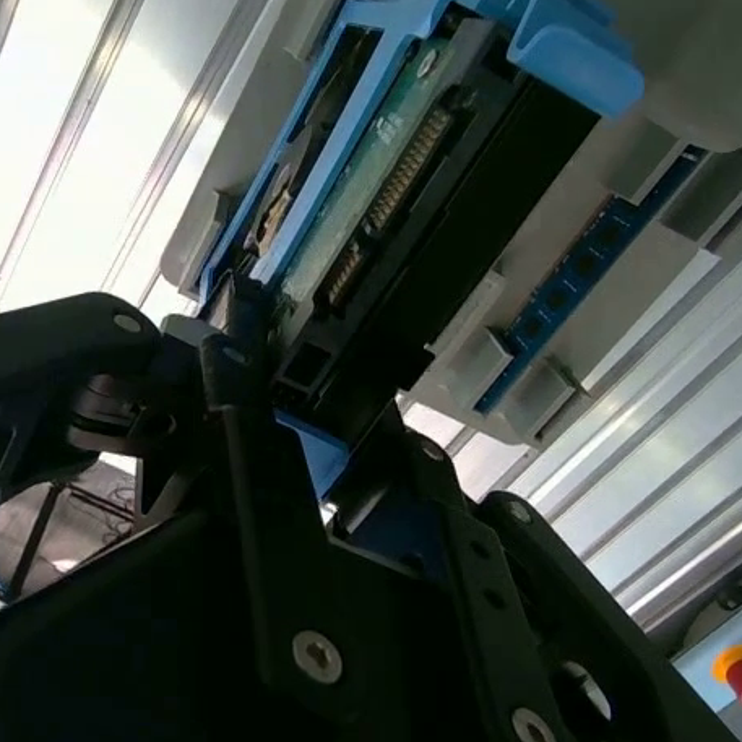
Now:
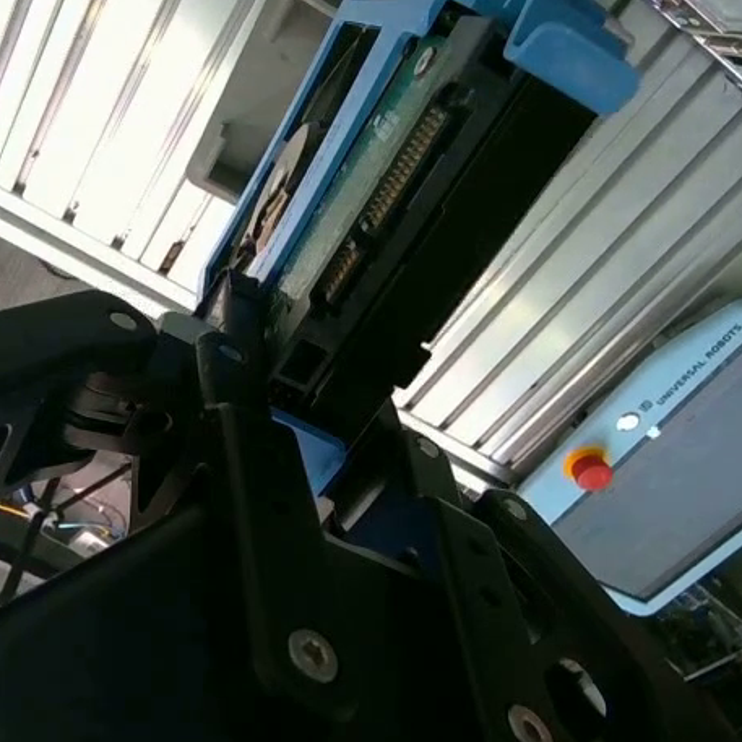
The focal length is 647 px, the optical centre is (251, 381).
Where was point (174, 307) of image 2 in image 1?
hidden
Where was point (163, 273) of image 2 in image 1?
hidden
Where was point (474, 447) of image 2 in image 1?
hidden
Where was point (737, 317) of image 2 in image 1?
out of view
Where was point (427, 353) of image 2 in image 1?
moved
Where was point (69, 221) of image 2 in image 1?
out of view
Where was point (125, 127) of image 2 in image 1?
[63, 198]
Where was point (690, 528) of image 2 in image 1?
out of view
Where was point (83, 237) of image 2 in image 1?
hidden
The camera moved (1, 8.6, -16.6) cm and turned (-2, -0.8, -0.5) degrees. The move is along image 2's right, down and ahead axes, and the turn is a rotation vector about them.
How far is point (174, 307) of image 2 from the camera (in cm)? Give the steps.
Match in image 1: hidden, so can't triangulate
Estimated depth ≈ 51.8 cm
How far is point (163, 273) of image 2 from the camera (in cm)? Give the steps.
Match in image 1: hidden, so can't triangulate
Estimated depth ≈ 50.4 cm
